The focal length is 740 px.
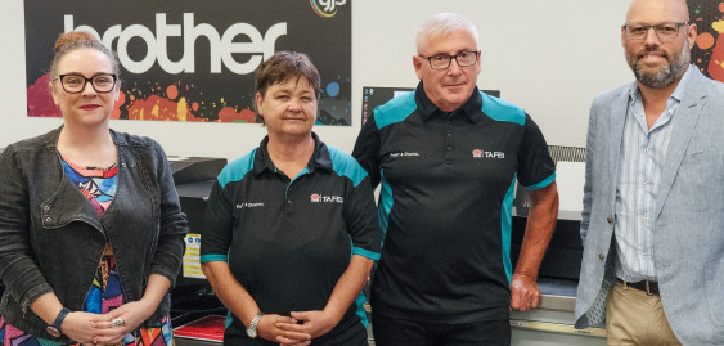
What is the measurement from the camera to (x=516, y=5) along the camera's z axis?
243cm

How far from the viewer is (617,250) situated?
1701 mm

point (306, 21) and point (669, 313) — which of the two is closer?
point (669, 313)

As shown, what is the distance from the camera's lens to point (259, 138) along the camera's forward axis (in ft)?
9.27

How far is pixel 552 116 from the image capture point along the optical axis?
2.42 meters

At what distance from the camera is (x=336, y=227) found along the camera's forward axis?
5.54 ft

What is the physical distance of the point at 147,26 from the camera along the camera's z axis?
2.90 metres

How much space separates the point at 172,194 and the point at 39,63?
5.47ft

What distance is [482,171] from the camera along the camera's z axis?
5.75ft

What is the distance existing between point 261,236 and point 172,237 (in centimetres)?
26

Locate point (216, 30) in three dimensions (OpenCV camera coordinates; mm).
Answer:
(-552, -543, 2814)

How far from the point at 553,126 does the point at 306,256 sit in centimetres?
112

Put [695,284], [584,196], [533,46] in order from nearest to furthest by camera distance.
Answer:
1. [695,284]
2. [584,196]
3. [533,46]

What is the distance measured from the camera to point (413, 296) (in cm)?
178

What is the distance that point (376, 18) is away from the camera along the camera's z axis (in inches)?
103

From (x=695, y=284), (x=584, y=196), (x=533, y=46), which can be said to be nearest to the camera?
(x=695, y=284)

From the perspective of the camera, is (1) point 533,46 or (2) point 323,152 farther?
(1) point 533,46

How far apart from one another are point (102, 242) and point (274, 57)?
22.2 inches

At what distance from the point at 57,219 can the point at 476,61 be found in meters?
1.02

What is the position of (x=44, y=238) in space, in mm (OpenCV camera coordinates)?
(-679, 140, 1594)

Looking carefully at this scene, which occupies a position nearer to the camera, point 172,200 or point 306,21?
point 172,200

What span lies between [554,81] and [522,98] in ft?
0.39

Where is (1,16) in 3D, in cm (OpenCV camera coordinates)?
(-152, -66, 314)
